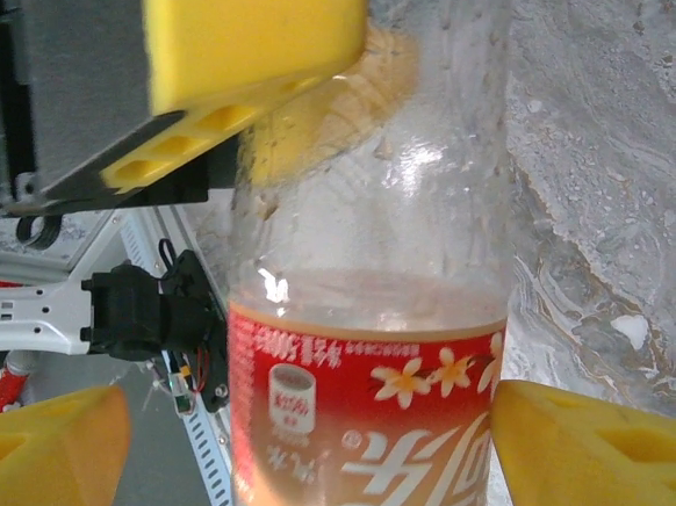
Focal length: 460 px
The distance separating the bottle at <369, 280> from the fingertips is 3.2 cm.
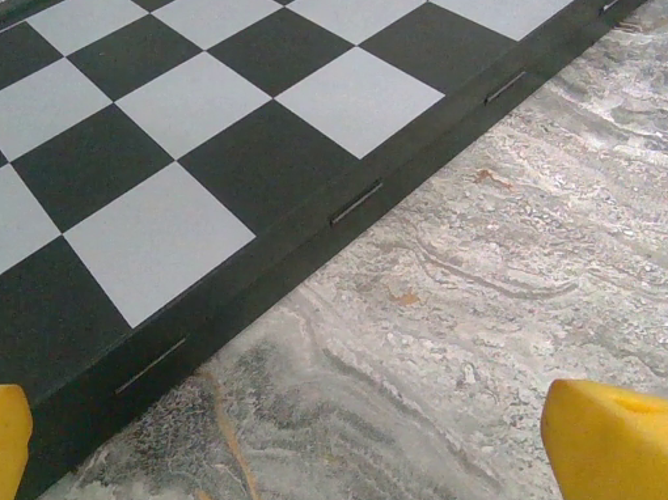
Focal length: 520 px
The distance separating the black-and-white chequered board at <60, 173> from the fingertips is 10.9 cm.
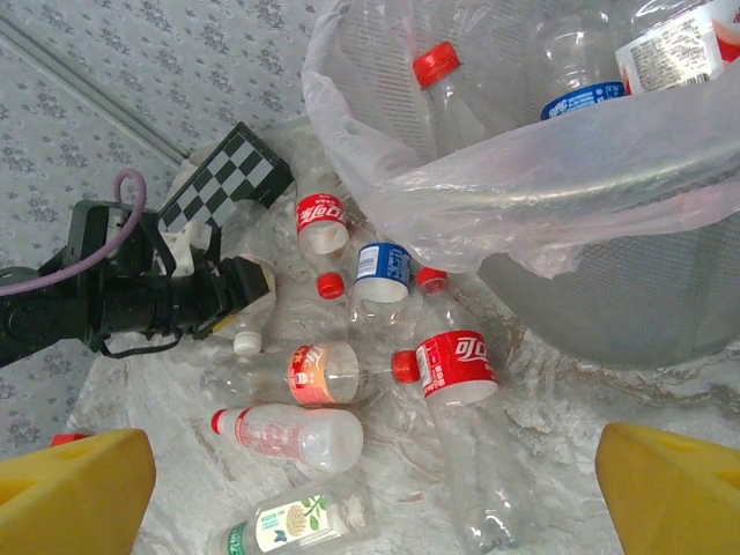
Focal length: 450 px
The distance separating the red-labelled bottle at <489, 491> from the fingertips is 32.1 cm.
